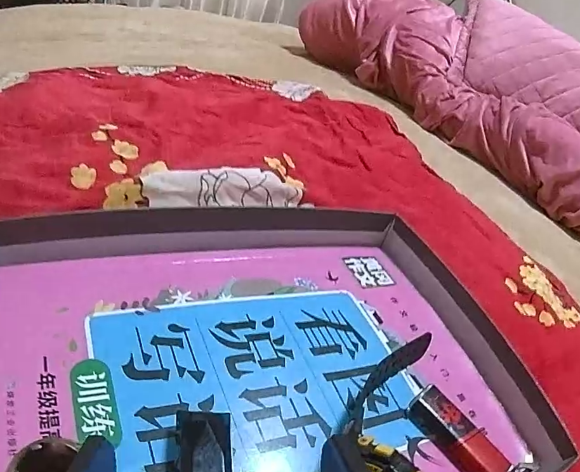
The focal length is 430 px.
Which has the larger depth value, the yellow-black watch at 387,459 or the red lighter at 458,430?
the red lighter

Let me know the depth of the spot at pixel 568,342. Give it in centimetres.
33 cm

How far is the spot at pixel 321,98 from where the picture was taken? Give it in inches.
24 in

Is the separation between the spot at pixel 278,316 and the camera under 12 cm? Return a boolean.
false

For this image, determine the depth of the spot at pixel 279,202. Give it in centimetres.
36 cm

